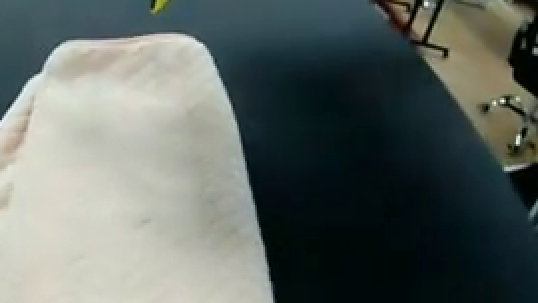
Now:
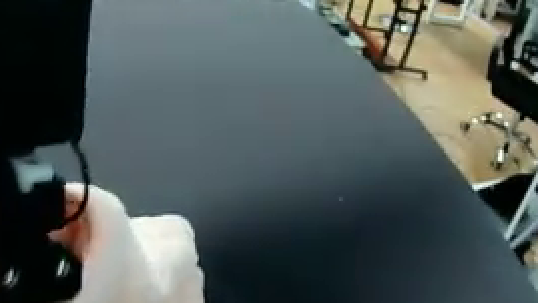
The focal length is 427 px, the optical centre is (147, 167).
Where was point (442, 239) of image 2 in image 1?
[476, 226]
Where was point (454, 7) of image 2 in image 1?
out of view
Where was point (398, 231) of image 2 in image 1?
[437, 215]
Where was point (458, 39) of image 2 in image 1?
[480, 18]
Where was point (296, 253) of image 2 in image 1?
[343, 232]
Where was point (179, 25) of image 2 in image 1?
out of view
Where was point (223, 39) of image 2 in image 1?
[263, 7]
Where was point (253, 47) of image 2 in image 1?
[293, 17]
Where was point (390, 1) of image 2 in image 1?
out of view
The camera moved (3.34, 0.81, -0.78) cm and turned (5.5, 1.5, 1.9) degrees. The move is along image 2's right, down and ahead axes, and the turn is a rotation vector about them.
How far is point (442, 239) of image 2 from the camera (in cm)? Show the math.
In image 1: (476, 226)
Lens distortion: too large to triangulate
Estimated depth: about 32.9 cm
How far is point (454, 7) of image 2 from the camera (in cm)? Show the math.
In image 1: out of view, so can't triangulate
Estimated depth: about 311.9 cm
